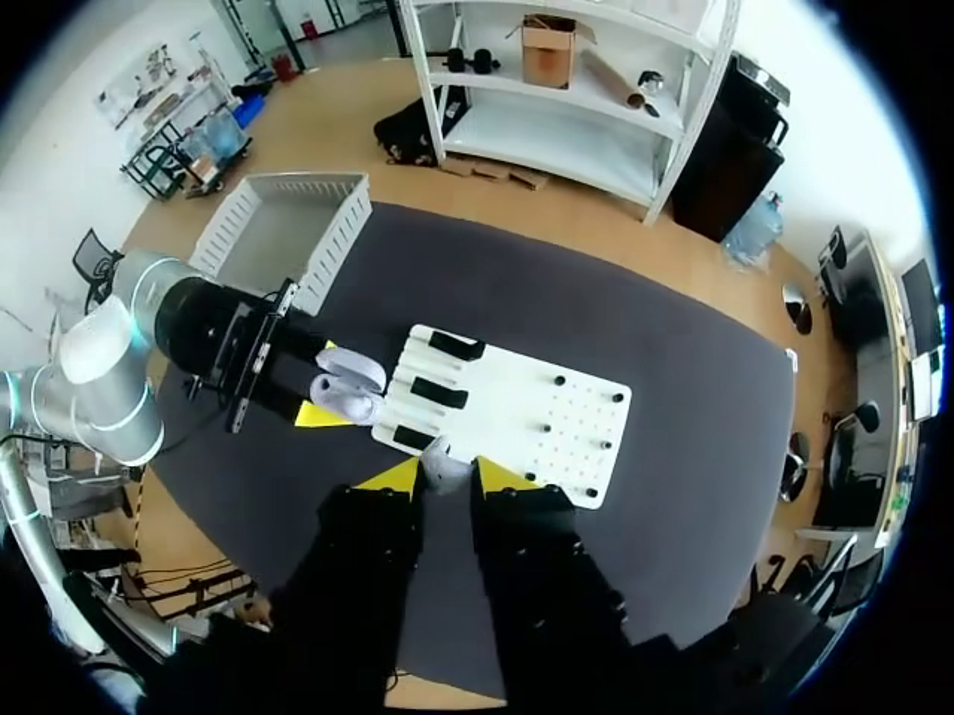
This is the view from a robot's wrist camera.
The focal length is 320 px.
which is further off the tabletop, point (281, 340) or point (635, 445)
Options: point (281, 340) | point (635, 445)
point (281, 340)
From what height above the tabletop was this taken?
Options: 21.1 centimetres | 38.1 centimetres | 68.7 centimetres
38.1 centimetres
